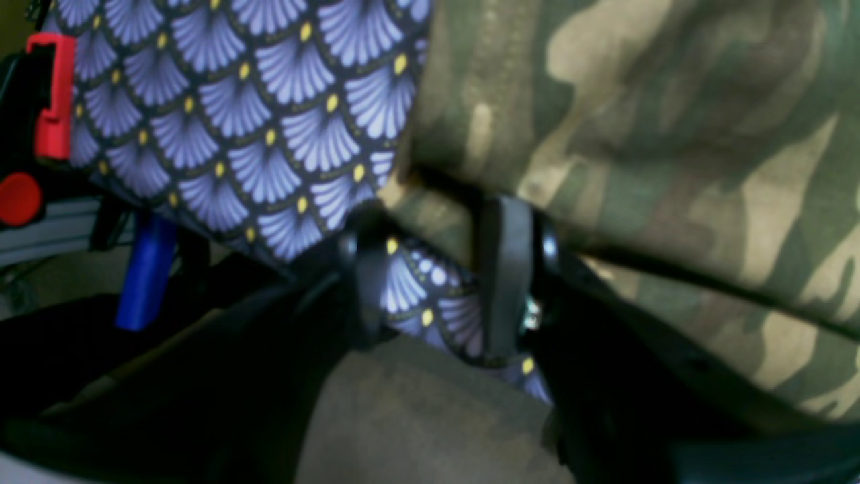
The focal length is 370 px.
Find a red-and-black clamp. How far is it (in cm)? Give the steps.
Pixel: (37, 71)
Endpoints: (37, 33), (37, 219)
Apparent size = 219 − 33 = 186 px
Physical size ≈ 7.9 cm
Depth = focal length × physical size / apparent size = 370 × 7.9 / 186 = 15.7 cm
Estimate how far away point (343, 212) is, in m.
0.137
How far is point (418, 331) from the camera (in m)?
0.139
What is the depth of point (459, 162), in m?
0.106
